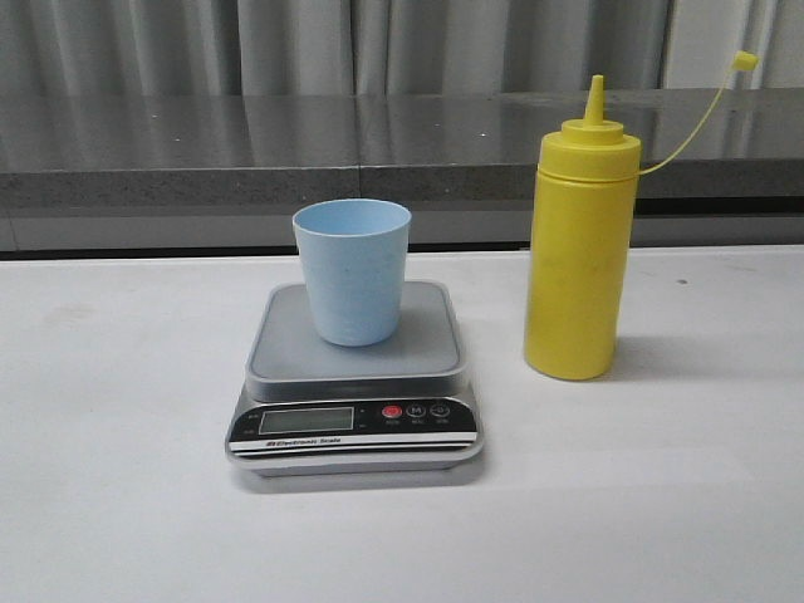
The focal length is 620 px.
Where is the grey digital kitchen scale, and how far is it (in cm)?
(312, 405), 37.7 cm
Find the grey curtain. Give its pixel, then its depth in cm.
(49, 48), 126.4 cm
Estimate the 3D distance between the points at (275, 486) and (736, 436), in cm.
27.6
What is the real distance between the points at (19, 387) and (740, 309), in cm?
57.5
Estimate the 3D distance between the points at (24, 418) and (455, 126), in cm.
105.1
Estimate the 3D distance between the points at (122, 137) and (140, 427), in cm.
106.0
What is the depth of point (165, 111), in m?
1.226
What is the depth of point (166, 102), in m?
1.221
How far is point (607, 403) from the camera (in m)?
0.410
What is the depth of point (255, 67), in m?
1.187
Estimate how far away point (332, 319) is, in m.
0.397
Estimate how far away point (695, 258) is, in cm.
64.3
